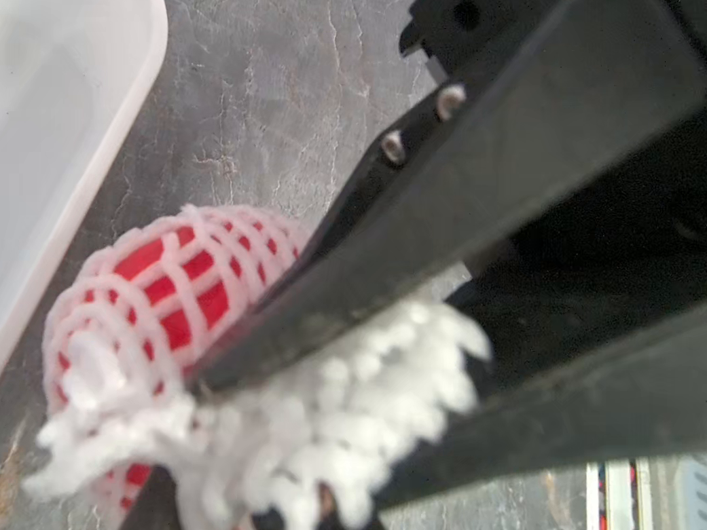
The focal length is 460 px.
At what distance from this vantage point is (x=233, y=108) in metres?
0.23

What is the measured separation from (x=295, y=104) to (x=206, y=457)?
21.9 cm

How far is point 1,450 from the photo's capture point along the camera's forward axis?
0.15 metres

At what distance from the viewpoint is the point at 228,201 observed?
22.0cm

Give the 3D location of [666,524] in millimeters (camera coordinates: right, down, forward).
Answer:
(184, 147, 359)

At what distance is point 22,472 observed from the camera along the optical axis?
149mm

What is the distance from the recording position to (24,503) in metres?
0.15

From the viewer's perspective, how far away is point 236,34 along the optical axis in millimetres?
245

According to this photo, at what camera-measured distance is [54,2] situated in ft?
0.53

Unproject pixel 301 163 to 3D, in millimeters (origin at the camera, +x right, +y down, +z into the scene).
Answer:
(-30, -53, 252)

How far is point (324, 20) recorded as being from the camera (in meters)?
0.29

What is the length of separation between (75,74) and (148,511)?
0.19m

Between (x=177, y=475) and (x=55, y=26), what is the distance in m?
0.19

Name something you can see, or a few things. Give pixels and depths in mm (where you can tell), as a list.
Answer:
- net (120, 425)
- tub (142, 37)
- apple (180, 297): 81 mm

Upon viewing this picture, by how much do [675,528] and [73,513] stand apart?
363mm
